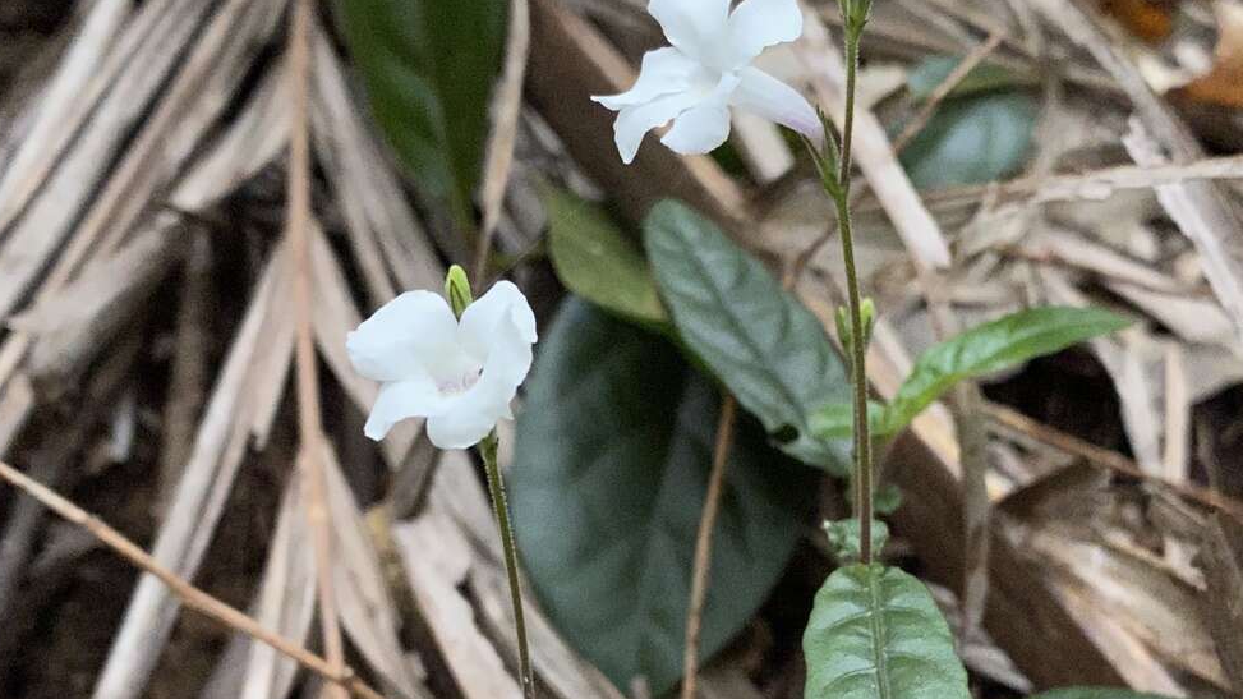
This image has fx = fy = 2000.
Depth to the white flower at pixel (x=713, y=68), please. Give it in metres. 0.200
